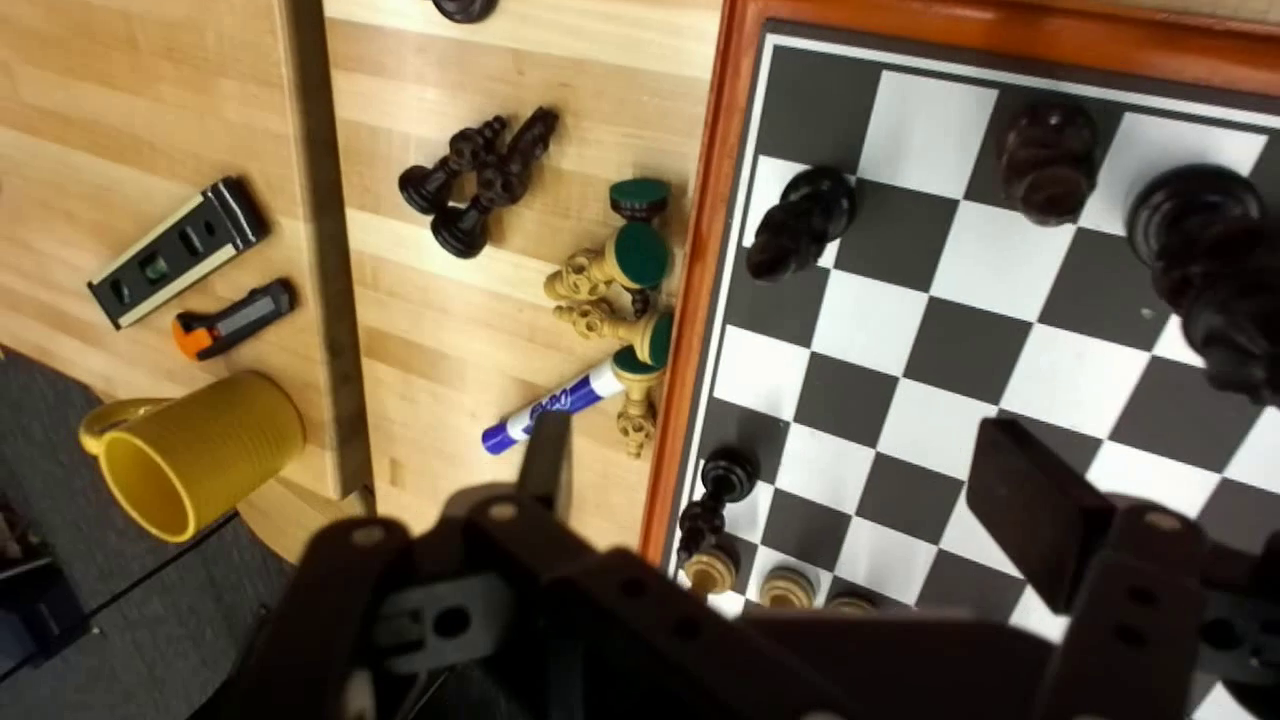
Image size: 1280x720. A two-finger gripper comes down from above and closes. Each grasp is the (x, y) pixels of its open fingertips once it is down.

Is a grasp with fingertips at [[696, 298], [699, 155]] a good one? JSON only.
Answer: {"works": false, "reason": "slips"}

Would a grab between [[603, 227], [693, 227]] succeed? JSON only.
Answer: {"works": true}

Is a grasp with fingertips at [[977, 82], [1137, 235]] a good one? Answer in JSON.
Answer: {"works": true}

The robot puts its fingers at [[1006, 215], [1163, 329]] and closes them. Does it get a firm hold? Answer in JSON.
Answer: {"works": false, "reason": "finger_hits_object"}

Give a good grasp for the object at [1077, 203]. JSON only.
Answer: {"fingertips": [[963, 169], [1137, 147]]}

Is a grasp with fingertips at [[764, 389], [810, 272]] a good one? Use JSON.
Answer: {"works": false, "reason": "finger_hits_object"}

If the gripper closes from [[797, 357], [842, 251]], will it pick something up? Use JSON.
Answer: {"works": false, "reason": "slips"}

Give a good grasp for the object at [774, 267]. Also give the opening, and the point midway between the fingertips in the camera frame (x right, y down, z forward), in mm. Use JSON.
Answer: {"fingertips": [[772, 303], [818, 159]], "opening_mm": 54, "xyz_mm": [53, -43, 253]}

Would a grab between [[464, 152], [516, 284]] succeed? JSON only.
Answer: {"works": false, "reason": "finger_hits_object"}

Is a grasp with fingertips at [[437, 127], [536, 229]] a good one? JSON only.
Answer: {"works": true}

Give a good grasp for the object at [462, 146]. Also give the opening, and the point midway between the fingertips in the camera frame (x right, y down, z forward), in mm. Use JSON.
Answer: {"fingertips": [[449, 119], [540, 214]], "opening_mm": 67, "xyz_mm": [-74, -98, 373]}

